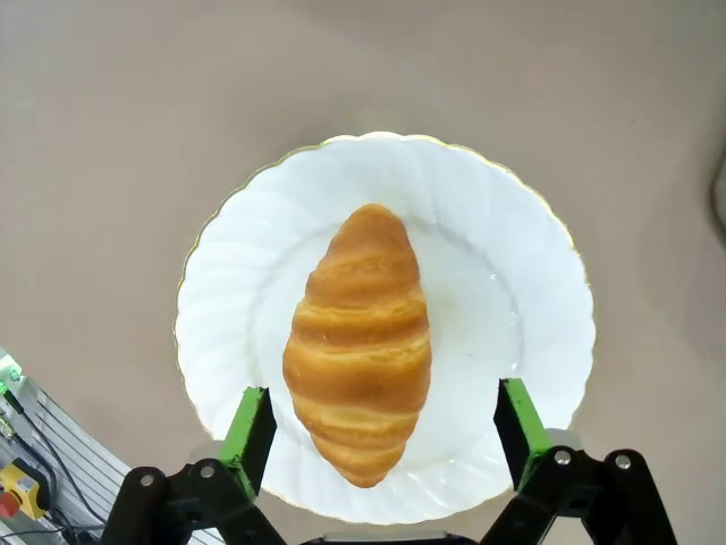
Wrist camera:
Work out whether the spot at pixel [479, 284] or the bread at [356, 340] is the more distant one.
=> spot at pixel [479, 284]
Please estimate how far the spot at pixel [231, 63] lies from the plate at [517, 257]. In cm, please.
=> 17.3
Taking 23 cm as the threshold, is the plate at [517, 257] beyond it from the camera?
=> Nope.
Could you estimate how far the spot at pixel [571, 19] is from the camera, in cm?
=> 16.4
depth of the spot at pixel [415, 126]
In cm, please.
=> 18.5
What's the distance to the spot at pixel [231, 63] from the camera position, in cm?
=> 18.2
